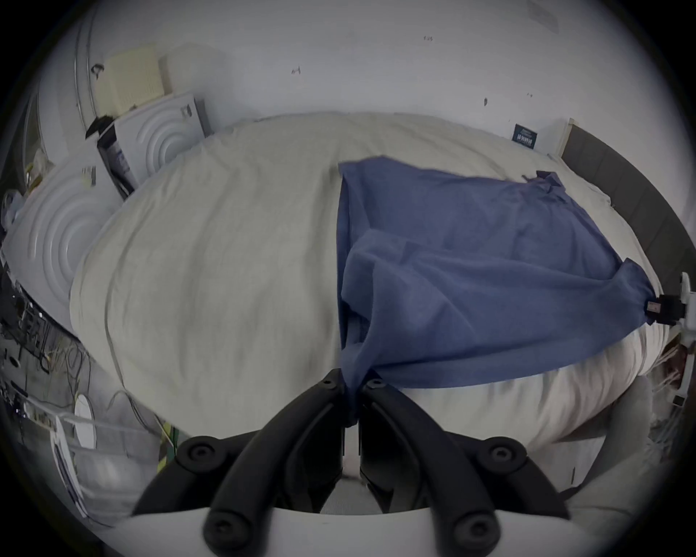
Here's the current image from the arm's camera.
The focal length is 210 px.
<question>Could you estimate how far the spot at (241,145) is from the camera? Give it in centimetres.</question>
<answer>Around 47.4 centimetres.</answer>
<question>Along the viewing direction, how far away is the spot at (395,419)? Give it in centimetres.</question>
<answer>About 6.2 centimetres from the camera.</answer>
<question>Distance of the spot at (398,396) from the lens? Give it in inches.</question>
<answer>3.0 inches, roughly.</answer>
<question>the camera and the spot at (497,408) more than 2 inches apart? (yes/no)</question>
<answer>yes</answer>
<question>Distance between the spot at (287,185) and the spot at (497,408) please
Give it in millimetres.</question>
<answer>Best guess: 382 millimetres.</answer>
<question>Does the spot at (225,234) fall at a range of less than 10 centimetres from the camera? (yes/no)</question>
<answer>no</answer>
